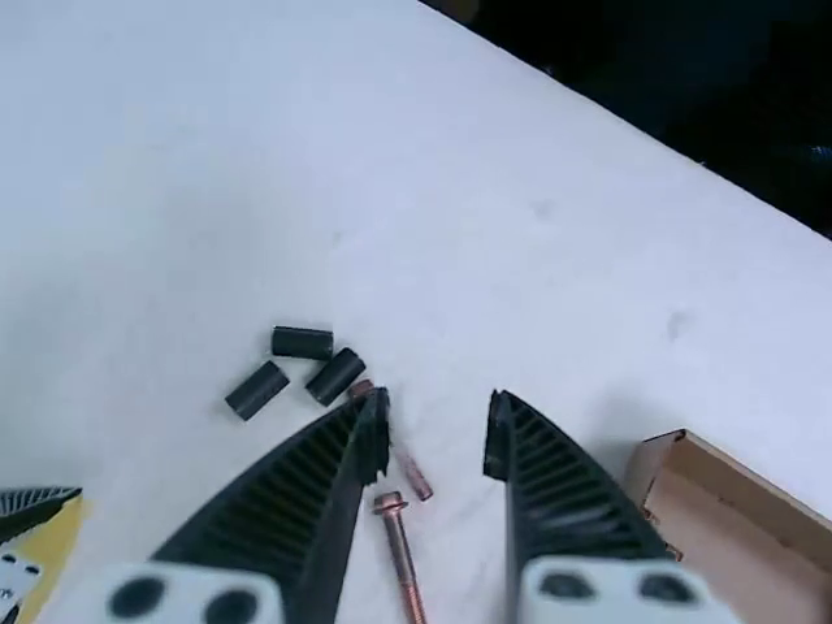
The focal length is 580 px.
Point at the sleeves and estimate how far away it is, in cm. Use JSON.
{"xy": [302, 342], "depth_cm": 33.4}
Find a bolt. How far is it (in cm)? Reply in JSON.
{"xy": [401, 560], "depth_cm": 31.2}
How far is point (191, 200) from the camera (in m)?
0.367
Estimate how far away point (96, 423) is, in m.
0.323
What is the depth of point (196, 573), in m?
0.078
